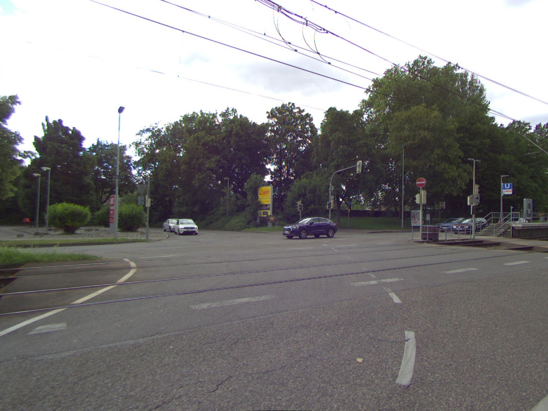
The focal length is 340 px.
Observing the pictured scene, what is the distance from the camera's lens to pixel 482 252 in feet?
38.8

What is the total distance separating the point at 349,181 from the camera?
4218cm

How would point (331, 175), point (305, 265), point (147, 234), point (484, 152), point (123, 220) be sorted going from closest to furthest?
point (305, 265) < point (147, 234) < point (123, 220) < point (331, 175) < point (484, 152)

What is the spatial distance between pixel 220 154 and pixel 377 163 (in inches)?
855

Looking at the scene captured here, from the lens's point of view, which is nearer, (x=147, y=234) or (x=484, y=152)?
(x=147, y=234)

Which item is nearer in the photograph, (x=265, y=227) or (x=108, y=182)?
(x=265, y=227)

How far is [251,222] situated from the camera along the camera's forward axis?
37992 millimetres

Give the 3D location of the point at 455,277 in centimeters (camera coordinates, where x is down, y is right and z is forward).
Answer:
(150, 395, 725)

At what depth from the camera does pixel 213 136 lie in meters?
50.5

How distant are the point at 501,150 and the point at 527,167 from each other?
5.20 metres

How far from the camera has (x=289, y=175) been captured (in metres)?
58.3

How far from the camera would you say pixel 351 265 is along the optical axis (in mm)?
8579

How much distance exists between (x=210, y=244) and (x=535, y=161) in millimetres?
61671

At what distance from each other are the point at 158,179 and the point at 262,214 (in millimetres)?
23397

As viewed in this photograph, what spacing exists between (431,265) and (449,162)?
125 ft

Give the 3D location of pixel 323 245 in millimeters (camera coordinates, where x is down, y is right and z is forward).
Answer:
(1624, 2096, 14310)

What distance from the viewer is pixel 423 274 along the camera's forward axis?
24.4 feet

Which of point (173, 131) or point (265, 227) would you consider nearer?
point (265, 227)

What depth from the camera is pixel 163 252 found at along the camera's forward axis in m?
11.1

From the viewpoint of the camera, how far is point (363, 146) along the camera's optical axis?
132 ft

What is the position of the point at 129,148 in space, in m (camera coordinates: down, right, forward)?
(-10.10, -26.66, 63.39)

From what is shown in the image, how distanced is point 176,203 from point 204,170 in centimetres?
802

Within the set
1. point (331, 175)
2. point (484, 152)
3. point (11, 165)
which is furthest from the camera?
point (484, 152)
